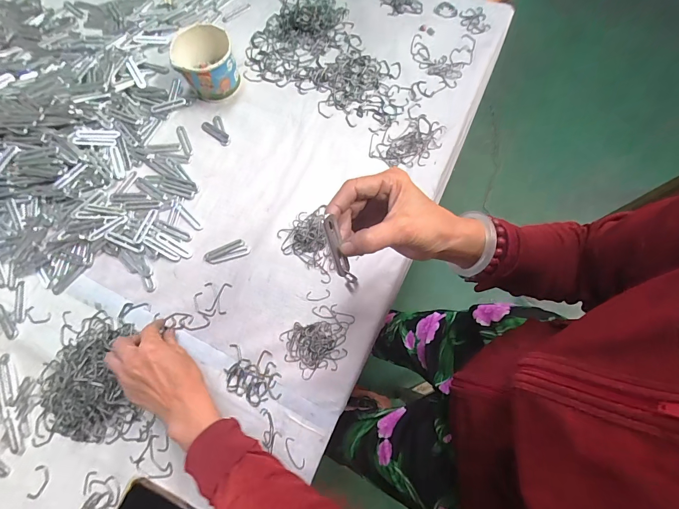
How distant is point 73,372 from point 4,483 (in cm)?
16.2

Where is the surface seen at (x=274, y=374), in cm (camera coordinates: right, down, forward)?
(-8.4, 15.5, 44.1)

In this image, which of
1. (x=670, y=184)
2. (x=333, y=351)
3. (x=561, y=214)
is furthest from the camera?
(x=561, y=214)

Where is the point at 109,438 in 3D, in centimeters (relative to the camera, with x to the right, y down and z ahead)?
(-28.5, 22.8, 42.4)

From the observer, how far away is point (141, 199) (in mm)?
523

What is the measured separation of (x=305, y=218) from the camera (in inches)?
19.85

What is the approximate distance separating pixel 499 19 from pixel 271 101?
47.2 cm

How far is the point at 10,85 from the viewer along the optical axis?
21.95 inches

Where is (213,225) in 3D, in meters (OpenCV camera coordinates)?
(-0.187, -0.043, 0.511)

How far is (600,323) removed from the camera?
0.241m

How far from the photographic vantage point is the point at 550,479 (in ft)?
0.765

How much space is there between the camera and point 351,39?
617mm

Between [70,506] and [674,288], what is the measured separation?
0.623 m

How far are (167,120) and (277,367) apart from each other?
439 millimetres

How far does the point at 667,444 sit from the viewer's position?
17.7cm

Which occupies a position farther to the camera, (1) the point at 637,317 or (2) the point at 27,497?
(2) the point at 27,497

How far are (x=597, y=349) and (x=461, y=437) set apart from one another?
0.777 feet

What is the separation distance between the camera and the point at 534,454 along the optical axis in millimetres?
249

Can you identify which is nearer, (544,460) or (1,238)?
(544,460)

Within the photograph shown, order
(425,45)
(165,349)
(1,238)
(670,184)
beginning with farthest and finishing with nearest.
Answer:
(670,184), (425,45), (1,238), (165,349)

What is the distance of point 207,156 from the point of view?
0.548 metres

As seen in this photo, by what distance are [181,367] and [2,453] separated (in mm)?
273

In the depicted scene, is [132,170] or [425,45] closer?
[132,170]
